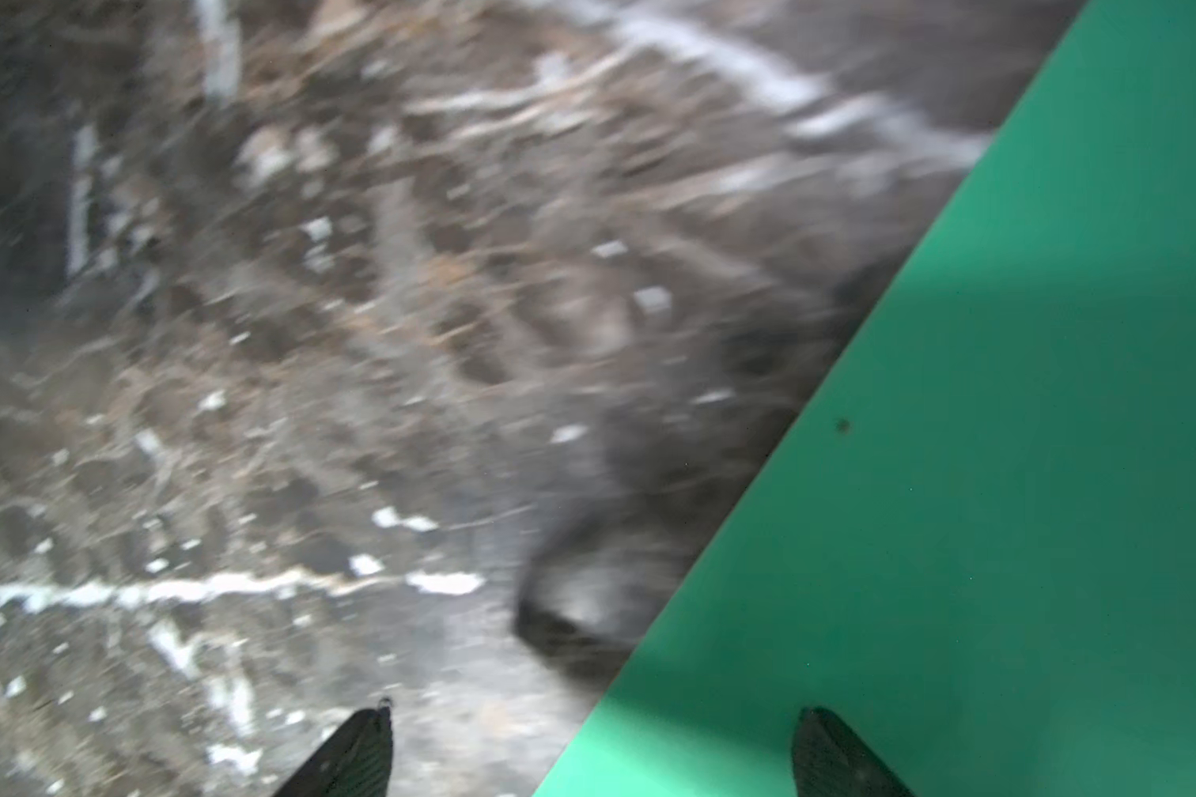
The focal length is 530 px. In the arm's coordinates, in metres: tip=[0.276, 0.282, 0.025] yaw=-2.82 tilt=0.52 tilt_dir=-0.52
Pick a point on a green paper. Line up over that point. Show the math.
Green paper: pixel (1040, 571)
Where the gripper would land: (615, 685)
Offset right in the picture: about 0.070 m
Offset up in the picture: about 0.030 m
Picture right, in the arm's axes = (cos(yaw), sin(yaw)) = (cos(-2.82), sin(-2.82)) = (-0.949, -0.316)
Picture up, in the arm's axes = (-sin(yaw), cos(yaw)) = (0.316, -0.949)
Move = offset right * picture right + offset up * picture up = 0.070 * (-0.949, -0.316) + 0.030 * (0.316, -0.949) = (-0.057, -0.051) m
Target = tip + move = (0.276, 0.282) + (-0.057, -0.051) = (0.219, 0.231) m
Distance to move = sqrt((-0.057)^2 + (-0.051)^2) = 0.076 m
Already lined up (within 0.02 m)? 0.076 >= 0.02, so no
